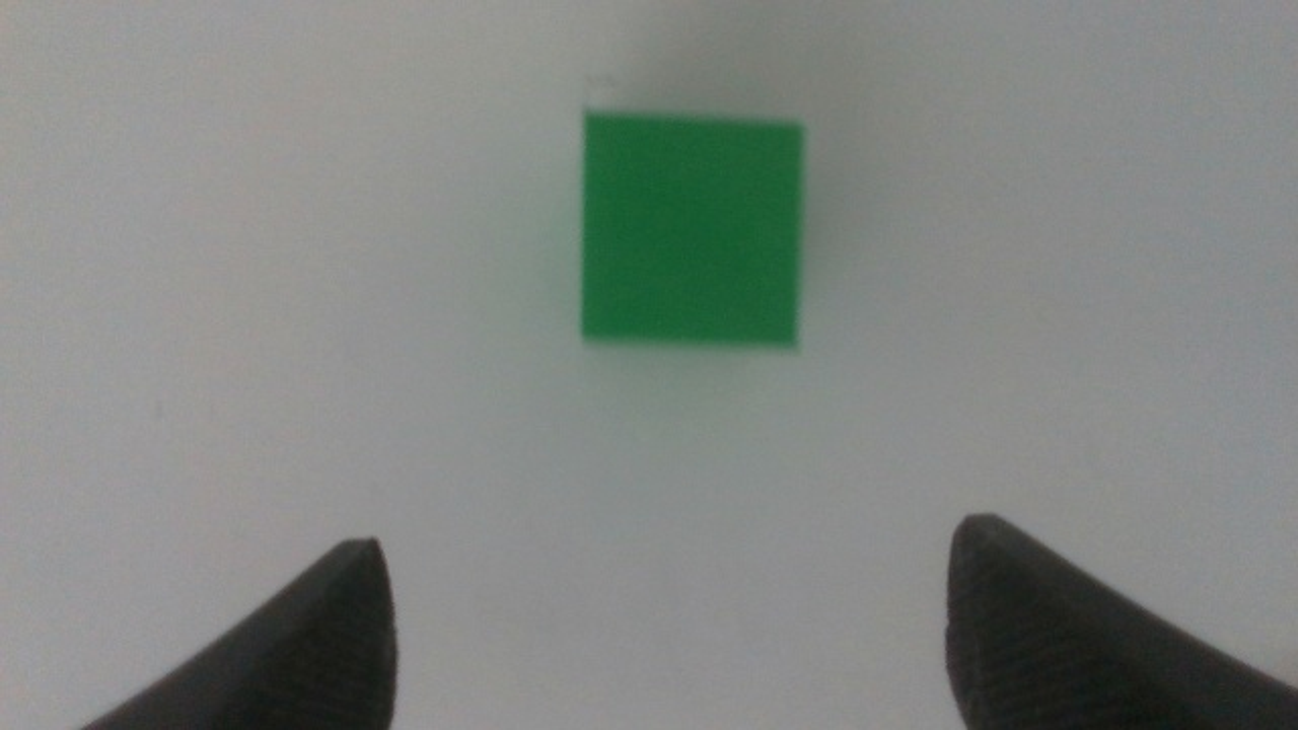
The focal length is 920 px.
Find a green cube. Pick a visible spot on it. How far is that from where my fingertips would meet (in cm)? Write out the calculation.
Where the fingertips would meet: pixel (679, 604), depth ≈ 11.9 cm
Green cube: pixel (690, 228), depth ≈ 19.8 cm
Forward = object depth − fingertip depth = 19.8 − 11.9 = 7.9 cm
Right of the fingertips ≈ 0.5 cm
Down from the fingertips ≈ -6.1 cm
Distance = √(forward² + right² + down²) = √(7.9² + 0.5² + (-6.1)²) = 10.0 cm
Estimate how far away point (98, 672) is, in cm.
24.2
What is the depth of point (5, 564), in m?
0.239
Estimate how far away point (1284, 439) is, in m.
0.272
